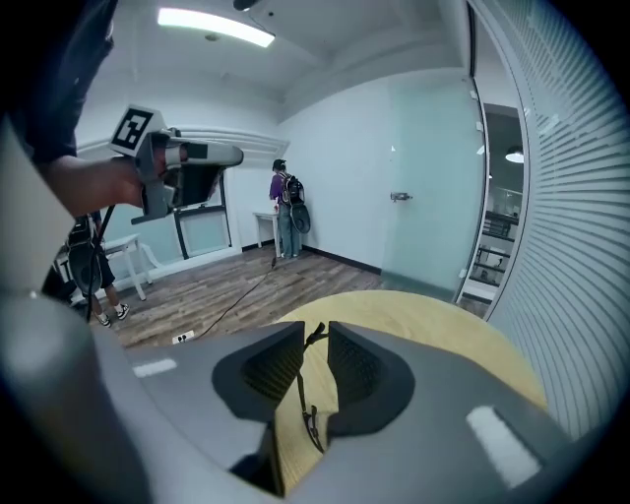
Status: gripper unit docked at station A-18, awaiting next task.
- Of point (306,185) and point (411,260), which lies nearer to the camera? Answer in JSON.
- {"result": "point (411,260)"}
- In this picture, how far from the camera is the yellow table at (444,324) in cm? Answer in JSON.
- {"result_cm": 26}
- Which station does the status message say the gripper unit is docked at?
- Station A-18
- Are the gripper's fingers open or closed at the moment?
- The gripper is open, with a gap between its two dark fingers.
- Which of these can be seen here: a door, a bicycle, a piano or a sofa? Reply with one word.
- Door
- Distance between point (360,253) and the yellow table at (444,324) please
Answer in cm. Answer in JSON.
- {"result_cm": 171}
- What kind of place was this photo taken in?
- An indoor room with white walls
